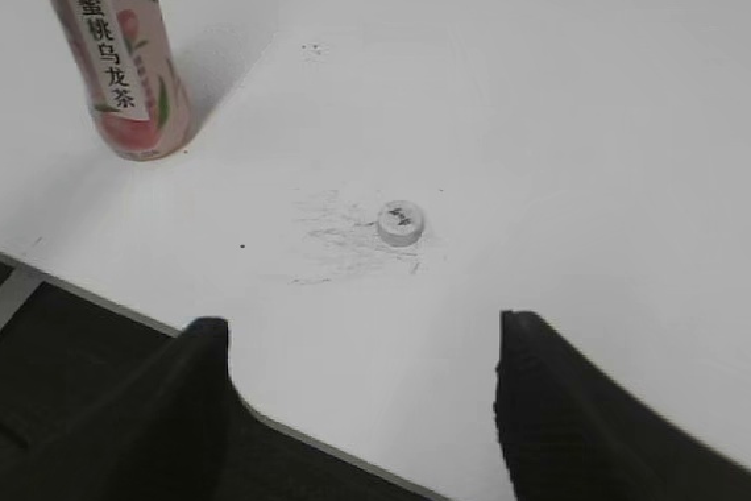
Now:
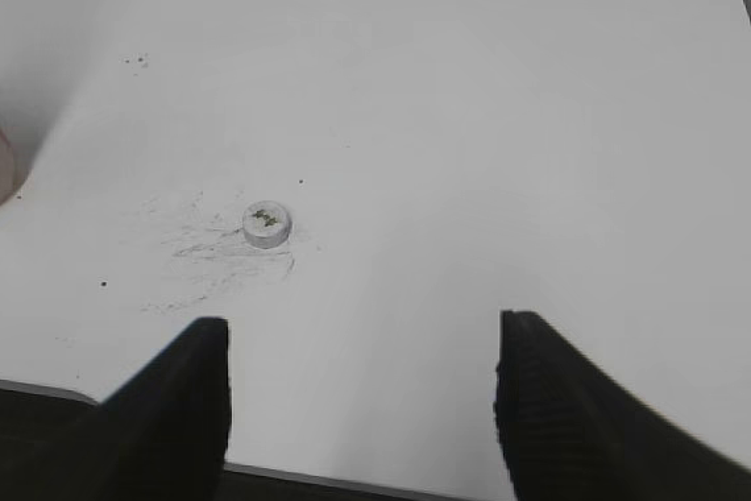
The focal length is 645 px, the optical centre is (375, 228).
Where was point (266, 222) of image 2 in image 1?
[401, 221]
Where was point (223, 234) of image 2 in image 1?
[357, 223]
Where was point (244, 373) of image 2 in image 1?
[350, 360]
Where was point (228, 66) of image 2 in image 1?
[395, 66]
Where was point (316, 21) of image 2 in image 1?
[488, 37]
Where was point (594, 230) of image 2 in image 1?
[744, 305]
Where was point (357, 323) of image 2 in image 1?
[468, 340]
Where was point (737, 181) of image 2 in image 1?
out of view
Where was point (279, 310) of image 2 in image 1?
[395, 308]
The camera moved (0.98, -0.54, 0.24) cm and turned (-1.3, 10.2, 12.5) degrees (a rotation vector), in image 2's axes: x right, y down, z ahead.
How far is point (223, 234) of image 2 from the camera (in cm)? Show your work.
Same point in image 1: (357, 223)
Lens distortion: small
Without the rotation = (357, 223) rotated by (1.3, -10.2, -12.5) degrees = (239, 225)
Parallax in x = 239 - 223 = 16 px
Pixels from centre = 239 - 375 = -136 px
Depth = (focal length * move right - pixels from centre * move ahead) / parallax = (645 * 0.98 - (-136) * 0.24) / 16 = (632.1 - (-32.64)) / 16 = 664.74 / 16 = 41.5 cm
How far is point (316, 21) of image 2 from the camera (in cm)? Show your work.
Same point in image 1: (488, 37)
Lens distortion: small
Without the rotation = (488, 37) rotated by (1.3, -10.2, -12.5) degrees = (328, 15)
Parallax in x = 328 - 316 = 12 px
Pixels from centre = 328 - 375 = -47 px
Depth = (focal length * move right - pixels from centre * move ahead) / parallax = (645 * 0.98 - (-47) * 0.24) / 12 = (632.1 - (-11.28)) / 12 = 643.38 / 12 = 53.6 cm
